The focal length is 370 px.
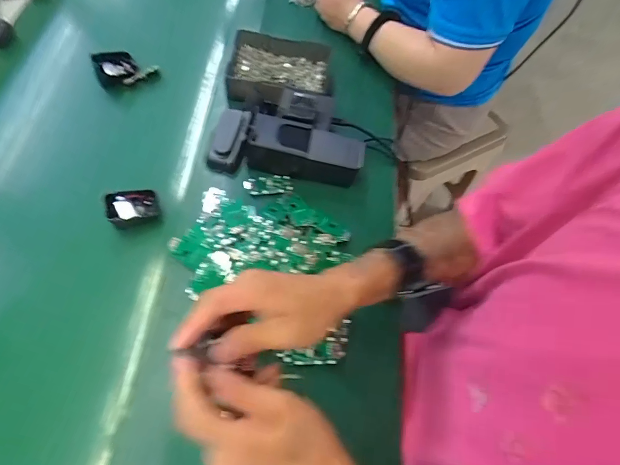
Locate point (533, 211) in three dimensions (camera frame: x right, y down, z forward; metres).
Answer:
(0.188, -0.019, 0.338)

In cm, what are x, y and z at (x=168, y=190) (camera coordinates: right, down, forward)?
(-28.6, -8.4, 70.3)

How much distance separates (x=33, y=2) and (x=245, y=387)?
0.863 metres

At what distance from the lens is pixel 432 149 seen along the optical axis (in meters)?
0.857

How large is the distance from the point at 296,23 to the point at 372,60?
0.659ft

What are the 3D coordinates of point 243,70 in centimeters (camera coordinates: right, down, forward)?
(-11.6, -27.6, 61.1)

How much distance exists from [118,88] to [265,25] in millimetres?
381

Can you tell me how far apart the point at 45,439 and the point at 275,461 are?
2.033ft

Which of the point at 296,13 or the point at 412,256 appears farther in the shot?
the point at 296,13

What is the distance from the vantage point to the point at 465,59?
57.9 centimetres

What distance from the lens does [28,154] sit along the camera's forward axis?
1.890ft

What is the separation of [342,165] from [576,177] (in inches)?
10.23

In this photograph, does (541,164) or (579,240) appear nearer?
(579,240)

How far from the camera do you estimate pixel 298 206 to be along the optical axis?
506 mm

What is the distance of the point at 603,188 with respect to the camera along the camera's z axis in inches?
10.92

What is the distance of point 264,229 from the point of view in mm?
463

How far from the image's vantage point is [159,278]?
0.441 metres

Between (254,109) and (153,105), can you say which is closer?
(254,109)

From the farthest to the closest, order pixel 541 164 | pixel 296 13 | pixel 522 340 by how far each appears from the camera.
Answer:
pixel 296 13, pixel 541 164, pixel 522 340

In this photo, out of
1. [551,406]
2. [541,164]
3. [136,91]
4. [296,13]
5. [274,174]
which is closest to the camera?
[551,406]

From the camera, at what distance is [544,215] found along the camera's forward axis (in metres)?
0.326

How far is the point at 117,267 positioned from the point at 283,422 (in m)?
0.620

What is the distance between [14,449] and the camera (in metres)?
0.565
